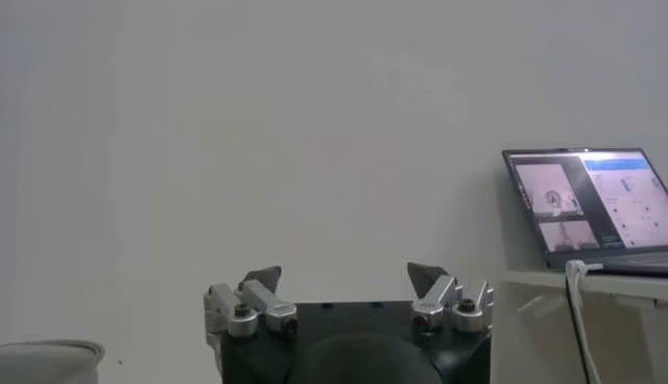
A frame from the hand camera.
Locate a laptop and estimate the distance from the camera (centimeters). (590, 210), 68.7 centimeters
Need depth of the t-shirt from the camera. t-shirt not found
